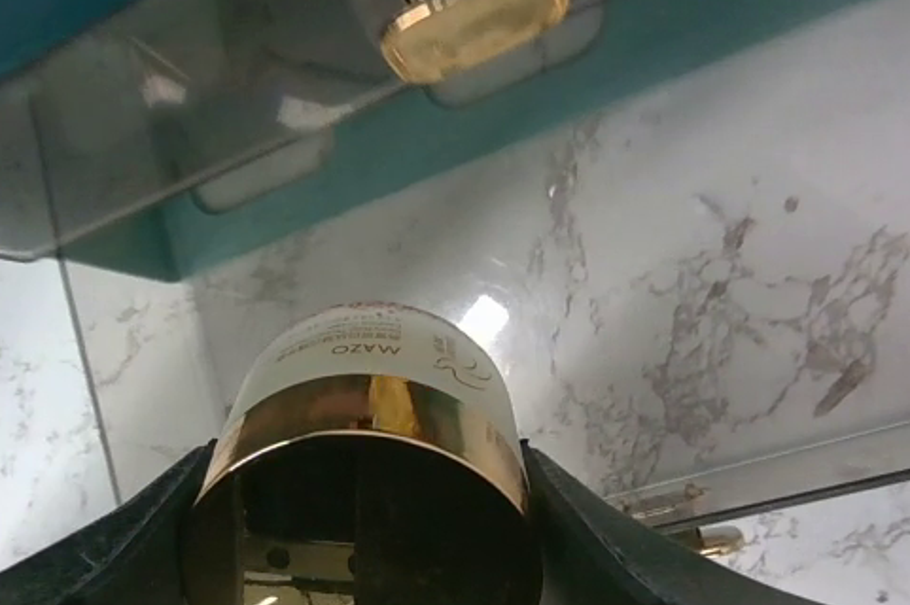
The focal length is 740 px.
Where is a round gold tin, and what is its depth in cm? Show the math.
Position in the image: (364, 541)
Endpoints: (192, 504), (528, 504)
Size in the image = 528 − 192 = 336 px
True size ≈ 5.0 cm
Distance from the camera = focal length × true size ÷ size in the image = 740 × 5.0 ÷ 336 = 11.0 cm
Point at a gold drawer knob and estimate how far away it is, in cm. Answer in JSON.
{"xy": [472, 6], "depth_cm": 14.4}
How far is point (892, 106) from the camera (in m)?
0.230
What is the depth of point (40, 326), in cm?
35.4
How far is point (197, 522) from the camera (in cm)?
11.2
